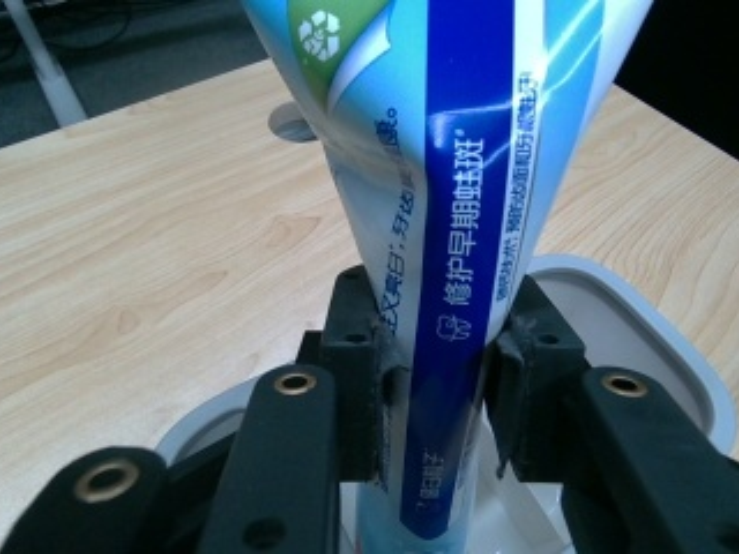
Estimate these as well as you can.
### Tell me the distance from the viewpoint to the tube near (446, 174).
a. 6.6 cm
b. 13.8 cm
a.

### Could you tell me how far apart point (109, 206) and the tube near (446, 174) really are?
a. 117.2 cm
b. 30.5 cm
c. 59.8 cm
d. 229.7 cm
b.

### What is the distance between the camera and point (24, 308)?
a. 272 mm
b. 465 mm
a.

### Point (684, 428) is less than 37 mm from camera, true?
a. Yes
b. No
b.

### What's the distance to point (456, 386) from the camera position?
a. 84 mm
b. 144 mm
a.

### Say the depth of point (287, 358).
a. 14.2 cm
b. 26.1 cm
b.

